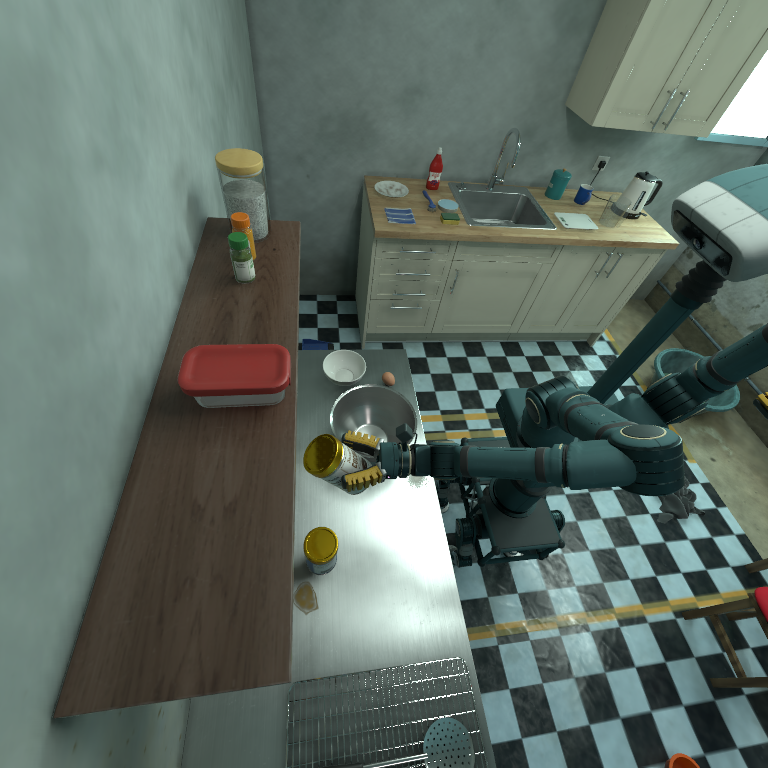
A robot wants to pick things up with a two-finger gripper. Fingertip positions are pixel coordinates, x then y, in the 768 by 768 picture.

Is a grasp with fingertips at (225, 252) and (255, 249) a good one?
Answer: Yes

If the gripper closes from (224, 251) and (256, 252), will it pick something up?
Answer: Yes

